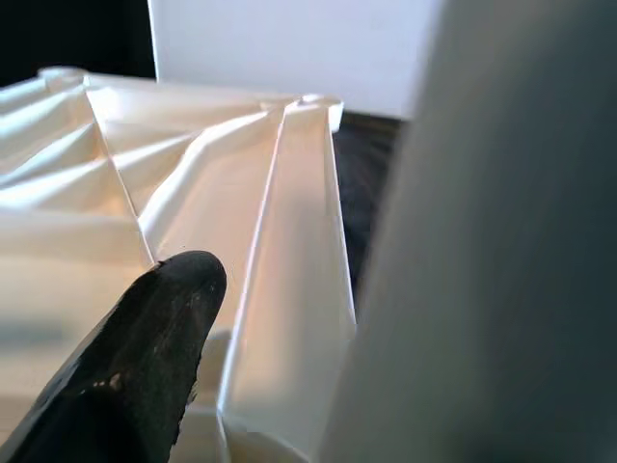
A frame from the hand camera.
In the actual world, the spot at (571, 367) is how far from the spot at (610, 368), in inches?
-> 0.3 inches
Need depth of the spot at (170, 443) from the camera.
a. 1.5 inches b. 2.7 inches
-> b
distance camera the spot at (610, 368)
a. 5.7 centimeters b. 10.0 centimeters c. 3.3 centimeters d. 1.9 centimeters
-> b
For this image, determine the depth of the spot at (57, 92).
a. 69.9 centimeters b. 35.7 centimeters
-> b
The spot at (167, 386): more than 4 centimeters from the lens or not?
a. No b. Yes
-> b
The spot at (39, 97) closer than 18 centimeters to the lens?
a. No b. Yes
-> a
